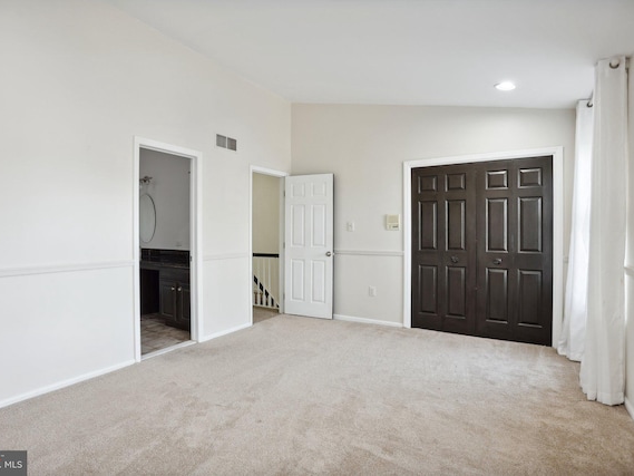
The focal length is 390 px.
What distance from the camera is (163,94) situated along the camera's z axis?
145 inches

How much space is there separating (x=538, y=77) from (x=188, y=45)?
10.4 ft

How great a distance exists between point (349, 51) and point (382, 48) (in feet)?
1.04

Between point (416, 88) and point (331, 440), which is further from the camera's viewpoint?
point (416, 88)

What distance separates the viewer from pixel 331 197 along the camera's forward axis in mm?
5234

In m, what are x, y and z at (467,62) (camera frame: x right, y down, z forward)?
(1.20, -1.40, 3.18)

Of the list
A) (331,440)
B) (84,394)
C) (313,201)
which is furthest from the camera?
(313,201)

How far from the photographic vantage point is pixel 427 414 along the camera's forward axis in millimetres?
2538

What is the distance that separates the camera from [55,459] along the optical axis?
1.95 m

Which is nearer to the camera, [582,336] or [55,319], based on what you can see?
[55,319]

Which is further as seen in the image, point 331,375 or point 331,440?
point 331,375

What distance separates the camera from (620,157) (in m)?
2.73

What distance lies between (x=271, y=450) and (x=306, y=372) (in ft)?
3.95

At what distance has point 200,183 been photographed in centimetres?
409

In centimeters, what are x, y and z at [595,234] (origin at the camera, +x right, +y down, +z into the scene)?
(199, -2, 287)

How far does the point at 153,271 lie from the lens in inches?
216

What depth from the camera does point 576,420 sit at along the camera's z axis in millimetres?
2482

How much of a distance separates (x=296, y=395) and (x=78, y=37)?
3.15 meters

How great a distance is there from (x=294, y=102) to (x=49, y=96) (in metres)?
3.29

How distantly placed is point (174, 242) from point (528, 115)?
4.47 m

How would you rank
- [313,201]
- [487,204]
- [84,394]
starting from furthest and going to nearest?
[313,201], [487,204], [84,394]

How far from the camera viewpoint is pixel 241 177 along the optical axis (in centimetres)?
469

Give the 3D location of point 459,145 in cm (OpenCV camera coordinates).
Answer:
(164, -107, 458)
